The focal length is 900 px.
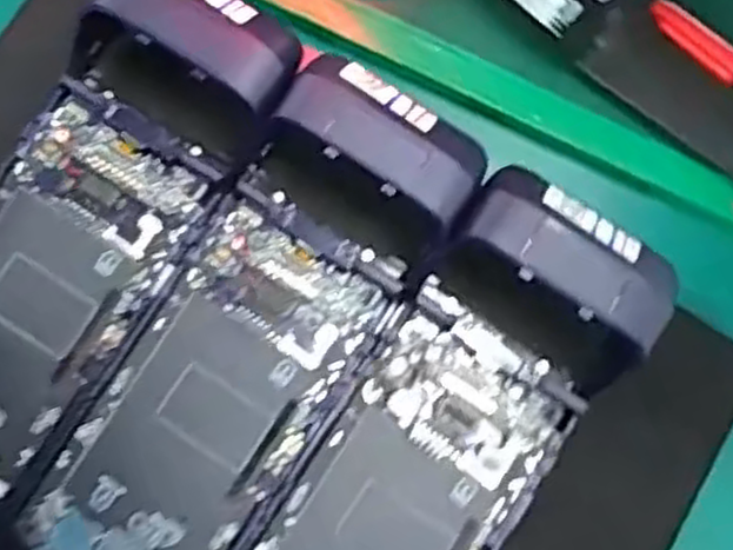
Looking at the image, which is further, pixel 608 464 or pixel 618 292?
pixel 608 464

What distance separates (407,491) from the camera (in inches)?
13.93

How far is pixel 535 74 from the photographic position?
39.7cm

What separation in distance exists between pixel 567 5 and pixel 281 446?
7.93 inches

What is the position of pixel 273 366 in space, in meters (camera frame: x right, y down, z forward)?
(-0.037, 0.036, 0.354)

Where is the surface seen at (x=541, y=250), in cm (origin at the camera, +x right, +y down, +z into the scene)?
(6.2, -0.9, 33.3)

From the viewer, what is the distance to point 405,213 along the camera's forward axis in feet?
1.272

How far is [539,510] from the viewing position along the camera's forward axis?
0.383m

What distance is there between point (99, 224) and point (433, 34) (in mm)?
166

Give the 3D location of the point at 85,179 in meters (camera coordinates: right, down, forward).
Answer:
(-0.112, -0.038, 0.349)

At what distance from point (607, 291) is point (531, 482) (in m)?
0.083

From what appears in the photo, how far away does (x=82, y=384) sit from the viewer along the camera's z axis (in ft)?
1.130

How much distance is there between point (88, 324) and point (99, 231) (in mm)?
37

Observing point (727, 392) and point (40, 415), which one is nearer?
point (40, 415)

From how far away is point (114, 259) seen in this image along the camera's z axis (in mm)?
351

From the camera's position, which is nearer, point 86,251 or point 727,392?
point 86,251

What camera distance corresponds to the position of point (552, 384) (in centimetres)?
36.5

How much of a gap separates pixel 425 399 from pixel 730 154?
0.166 m

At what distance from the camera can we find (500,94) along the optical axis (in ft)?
1.309

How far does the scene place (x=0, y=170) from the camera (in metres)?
0.345

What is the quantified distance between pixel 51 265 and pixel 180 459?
9.1cm
